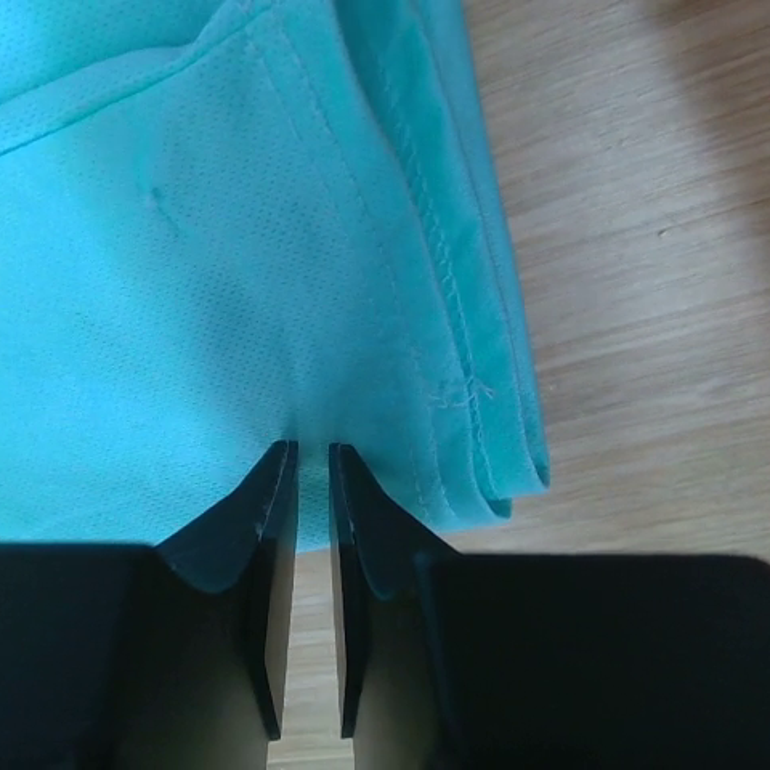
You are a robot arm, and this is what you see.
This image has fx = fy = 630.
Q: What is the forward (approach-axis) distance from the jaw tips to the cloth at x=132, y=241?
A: About 27 millimetres.
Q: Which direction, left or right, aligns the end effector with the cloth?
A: Left.
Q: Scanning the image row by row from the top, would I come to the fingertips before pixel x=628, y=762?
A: Yes.
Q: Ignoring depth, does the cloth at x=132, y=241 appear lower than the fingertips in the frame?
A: No.
